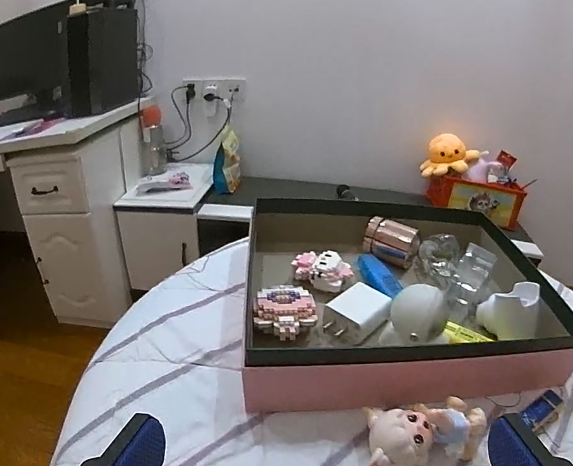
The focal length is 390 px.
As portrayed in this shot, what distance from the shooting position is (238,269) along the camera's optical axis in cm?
40.9

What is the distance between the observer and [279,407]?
25.0 centimetres

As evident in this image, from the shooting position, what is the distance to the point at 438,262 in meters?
0.404

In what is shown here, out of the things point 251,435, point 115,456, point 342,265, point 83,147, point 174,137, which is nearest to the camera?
point 115,456

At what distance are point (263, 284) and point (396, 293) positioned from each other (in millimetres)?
128

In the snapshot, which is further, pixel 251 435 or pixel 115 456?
pixel 251 435

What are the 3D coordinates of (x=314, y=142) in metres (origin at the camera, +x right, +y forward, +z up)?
(0.103, 1.474, 0.348)

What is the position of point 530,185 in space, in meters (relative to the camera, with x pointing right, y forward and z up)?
(1.003, 1.413, 0.241)

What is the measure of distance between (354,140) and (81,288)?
3.699ft

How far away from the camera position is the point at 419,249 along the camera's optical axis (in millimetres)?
428

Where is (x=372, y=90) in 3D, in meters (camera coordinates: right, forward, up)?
(0.302, 1.359, 0.532)

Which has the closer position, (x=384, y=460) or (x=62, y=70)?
(x=384, y=460)

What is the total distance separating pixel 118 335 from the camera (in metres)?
0.314

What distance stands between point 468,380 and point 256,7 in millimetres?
1400

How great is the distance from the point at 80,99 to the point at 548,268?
2.057m

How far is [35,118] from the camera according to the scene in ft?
4.090

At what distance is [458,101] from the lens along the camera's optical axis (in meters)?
1.322

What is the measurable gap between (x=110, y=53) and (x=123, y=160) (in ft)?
1.280

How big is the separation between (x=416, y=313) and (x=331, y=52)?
1.274 metres

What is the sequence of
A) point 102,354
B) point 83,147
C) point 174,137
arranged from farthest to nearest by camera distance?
point 174,137 > point 83,147 > point 102,354

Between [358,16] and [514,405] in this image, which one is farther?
[358,16]

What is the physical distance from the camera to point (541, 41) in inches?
45.07

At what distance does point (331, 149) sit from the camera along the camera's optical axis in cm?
147.8
